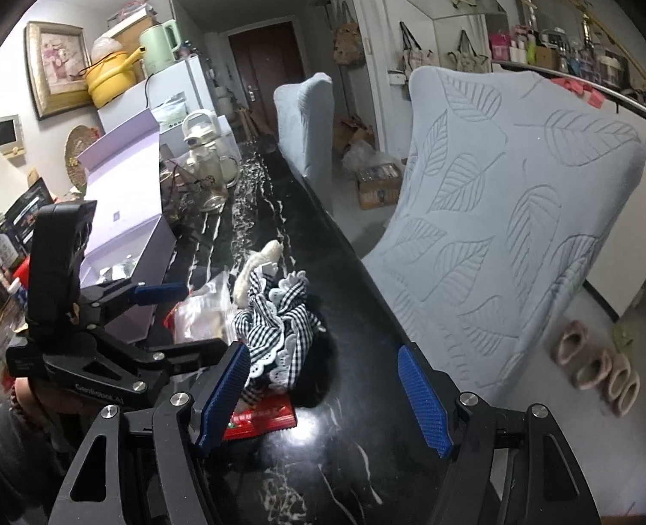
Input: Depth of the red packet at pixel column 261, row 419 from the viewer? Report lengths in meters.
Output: 0.163 m.
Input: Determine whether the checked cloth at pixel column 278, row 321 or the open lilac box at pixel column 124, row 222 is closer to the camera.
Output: The checked cloth.
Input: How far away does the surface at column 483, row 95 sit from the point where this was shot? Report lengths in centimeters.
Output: 30.8 cm.
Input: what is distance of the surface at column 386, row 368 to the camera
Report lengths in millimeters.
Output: 186 mm.
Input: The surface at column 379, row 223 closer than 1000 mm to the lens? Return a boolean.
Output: False
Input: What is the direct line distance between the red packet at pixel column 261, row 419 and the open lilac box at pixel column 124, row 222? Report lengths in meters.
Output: 0.433 m.
